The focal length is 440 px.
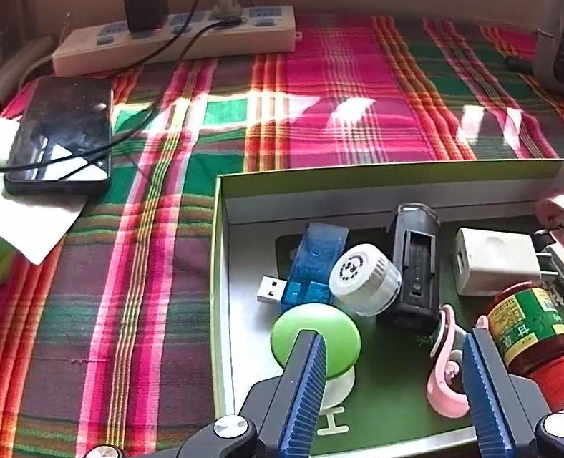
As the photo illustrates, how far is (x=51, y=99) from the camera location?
320mm

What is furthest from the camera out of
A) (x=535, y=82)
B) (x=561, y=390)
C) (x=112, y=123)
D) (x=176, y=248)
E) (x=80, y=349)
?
(x=535, y=82)

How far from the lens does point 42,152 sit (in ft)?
0.883

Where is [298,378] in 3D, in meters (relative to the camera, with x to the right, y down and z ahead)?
(0.003, 0.035, 0.100)

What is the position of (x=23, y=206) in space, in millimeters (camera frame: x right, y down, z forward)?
(-162, -13, 240)

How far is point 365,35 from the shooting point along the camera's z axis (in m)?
0.445

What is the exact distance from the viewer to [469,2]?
47.7 cm

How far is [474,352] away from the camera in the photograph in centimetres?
9.9

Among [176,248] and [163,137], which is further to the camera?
[163,137]

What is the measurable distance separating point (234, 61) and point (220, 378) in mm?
326

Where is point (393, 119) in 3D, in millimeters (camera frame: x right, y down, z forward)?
(82, -84, 320)

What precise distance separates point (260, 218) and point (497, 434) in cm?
18.7

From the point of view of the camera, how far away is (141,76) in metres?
0.391

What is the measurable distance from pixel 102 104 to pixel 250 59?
0.148 metres

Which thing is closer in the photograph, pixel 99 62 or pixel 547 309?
pixel 547 309

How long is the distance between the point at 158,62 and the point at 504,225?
1.147 feet

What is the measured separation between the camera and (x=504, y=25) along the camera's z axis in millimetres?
489

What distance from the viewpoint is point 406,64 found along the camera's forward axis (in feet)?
1.298

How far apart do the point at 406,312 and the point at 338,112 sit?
187 mm

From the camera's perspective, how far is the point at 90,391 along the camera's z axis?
0.185 meters

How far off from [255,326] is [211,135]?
16.2 cm

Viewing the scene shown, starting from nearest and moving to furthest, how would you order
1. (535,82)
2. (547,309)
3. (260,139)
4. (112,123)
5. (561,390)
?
(561,390)
(547,309)
(260,139)
(112,123)
(535,82)

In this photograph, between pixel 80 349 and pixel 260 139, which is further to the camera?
pixel 260 139
